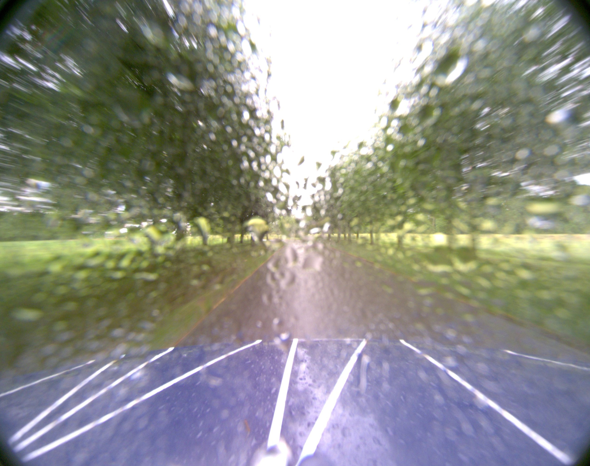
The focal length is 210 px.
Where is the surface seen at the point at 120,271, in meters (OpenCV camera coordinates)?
(-9.42, 1.94, 11.14)

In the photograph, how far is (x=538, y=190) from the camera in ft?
40.3

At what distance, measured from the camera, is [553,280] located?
8.00 metres

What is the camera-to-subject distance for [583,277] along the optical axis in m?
8.36

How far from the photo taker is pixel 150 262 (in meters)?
14.2

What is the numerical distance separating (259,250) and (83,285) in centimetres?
1683

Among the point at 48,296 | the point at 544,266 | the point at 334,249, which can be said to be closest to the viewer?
the point at 48,296

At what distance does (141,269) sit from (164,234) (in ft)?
58.8

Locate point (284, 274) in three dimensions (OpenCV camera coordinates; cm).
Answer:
(-47, 161, 849)

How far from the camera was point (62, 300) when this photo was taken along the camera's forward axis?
19.6 feet

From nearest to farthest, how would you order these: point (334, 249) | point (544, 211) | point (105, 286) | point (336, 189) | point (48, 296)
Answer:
point (48, 296)
point (105, 286)
point (544, 211)
point (334, 249)
point (336, 189)

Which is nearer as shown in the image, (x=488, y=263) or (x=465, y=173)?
(x=488, y=263)

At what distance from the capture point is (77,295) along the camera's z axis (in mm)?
6448

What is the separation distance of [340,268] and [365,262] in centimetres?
309

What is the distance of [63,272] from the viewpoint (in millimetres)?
10136

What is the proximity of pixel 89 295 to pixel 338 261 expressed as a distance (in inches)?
421

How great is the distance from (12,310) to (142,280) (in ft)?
10.6

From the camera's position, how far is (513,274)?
9136mm

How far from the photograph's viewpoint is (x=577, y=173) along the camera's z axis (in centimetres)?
971

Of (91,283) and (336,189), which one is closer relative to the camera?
(91,283)

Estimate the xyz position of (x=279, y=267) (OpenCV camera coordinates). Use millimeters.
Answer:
(-845, 1626, 10495)

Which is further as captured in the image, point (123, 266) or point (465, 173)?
point (465, 173)

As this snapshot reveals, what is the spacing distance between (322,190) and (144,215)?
20.4 m
